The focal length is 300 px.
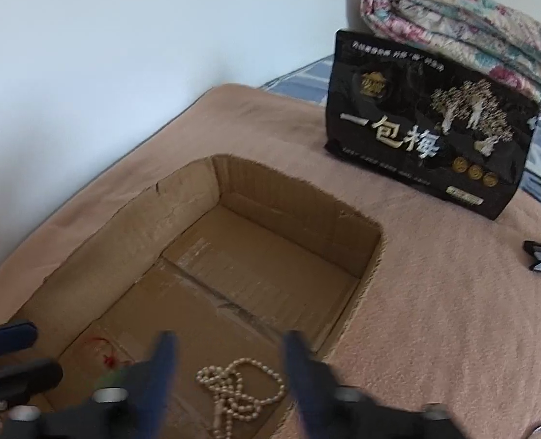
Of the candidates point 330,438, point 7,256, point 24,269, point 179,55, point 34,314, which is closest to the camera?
point 330,438

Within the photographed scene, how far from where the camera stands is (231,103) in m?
0.454

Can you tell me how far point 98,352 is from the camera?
185mm

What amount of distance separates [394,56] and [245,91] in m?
0.279

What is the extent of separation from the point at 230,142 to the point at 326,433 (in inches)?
14.46

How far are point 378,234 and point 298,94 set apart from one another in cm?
41.8

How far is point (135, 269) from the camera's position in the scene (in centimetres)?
23.1

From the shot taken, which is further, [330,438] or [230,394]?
[230,394]

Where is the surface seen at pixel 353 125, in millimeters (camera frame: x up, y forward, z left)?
(106, 313, -94)

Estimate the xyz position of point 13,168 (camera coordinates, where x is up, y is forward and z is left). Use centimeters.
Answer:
(7.5, 25.3, 29.7)

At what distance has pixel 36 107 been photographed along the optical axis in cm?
25.3

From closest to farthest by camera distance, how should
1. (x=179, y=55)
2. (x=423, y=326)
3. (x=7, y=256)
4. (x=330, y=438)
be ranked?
(x=330, y=438), (x=423, y=326), (x=7, y=256), (x=179, y=55)

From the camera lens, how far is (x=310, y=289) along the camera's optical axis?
227mm

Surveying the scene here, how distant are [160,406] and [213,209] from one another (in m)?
0.227

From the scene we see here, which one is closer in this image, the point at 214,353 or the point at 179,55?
the point at 214,353

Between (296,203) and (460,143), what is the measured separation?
19.9 centimetres

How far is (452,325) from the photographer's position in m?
0.204

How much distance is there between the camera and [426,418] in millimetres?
60

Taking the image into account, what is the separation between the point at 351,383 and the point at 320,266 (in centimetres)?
9.7

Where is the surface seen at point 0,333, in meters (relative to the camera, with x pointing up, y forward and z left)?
(-0.057, 0.103, 0.145)

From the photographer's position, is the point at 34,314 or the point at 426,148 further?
the point at 426,148

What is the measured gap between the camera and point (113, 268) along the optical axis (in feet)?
0.694

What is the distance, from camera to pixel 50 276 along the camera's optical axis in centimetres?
16.6
